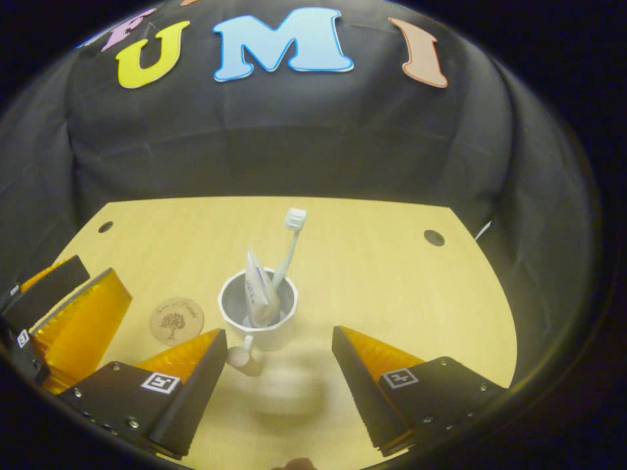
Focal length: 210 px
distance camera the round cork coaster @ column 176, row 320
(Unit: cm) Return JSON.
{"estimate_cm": 23.0}
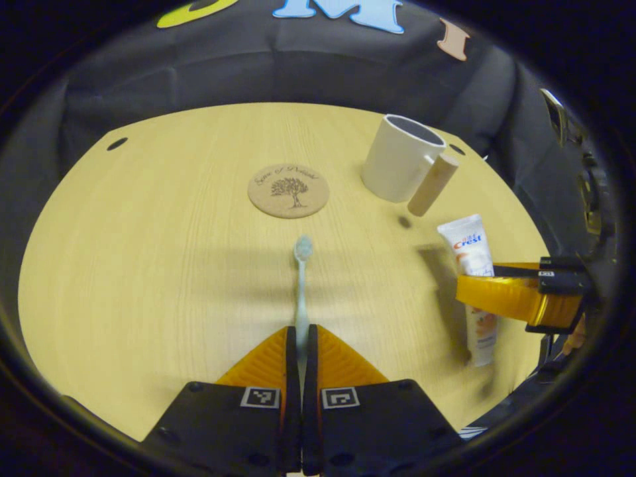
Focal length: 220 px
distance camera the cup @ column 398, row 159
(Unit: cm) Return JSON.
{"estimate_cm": 22.1}
